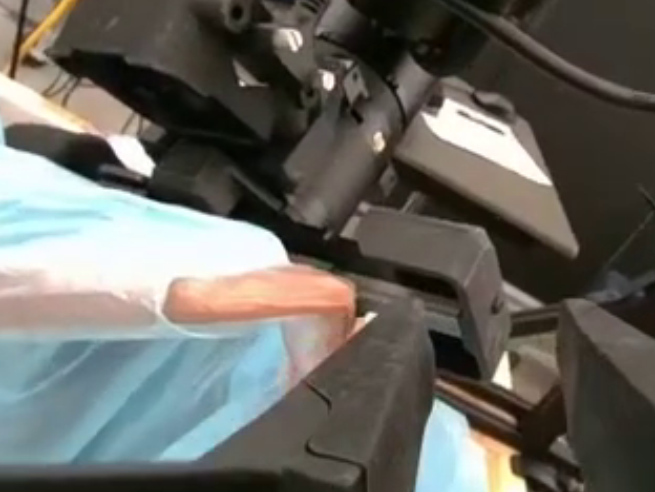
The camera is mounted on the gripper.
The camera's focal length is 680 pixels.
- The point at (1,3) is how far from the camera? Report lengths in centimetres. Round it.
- 262 centimetres
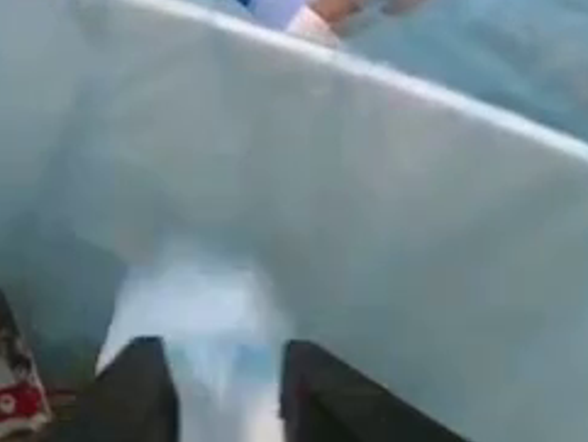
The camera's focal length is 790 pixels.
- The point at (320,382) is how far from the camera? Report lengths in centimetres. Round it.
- 9 centimetres
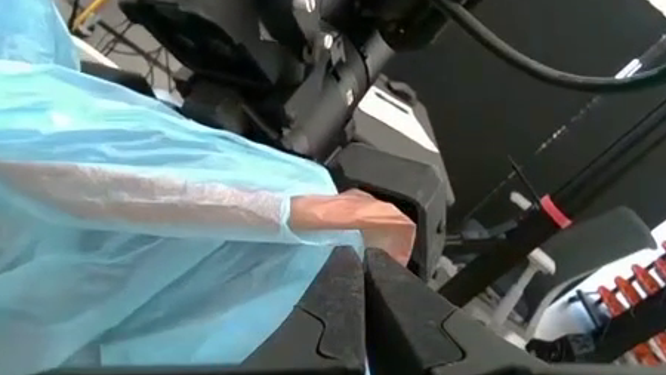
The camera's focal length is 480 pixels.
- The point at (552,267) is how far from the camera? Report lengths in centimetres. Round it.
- 197 centimetres
